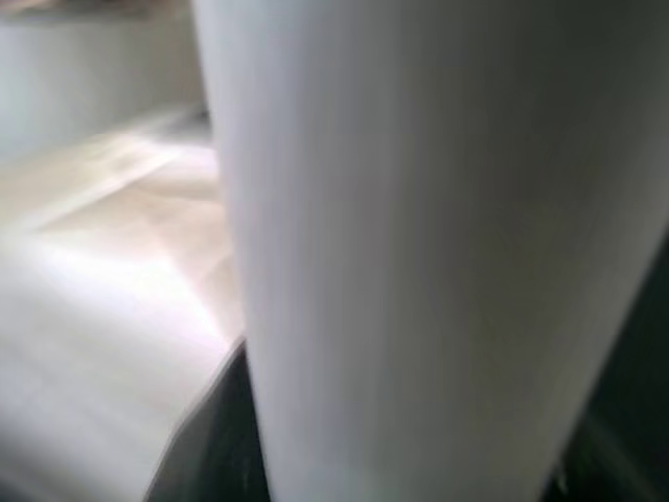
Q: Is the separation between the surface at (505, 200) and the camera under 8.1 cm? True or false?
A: true
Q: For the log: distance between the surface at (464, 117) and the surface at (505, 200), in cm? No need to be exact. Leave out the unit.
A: 1
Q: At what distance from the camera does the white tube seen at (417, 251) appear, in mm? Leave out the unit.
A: 52
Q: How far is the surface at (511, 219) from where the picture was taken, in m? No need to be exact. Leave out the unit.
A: 0.05
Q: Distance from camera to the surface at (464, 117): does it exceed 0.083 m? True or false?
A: false
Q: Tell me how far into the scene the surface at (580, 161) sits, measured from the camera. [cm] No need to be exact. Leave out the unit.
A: 5
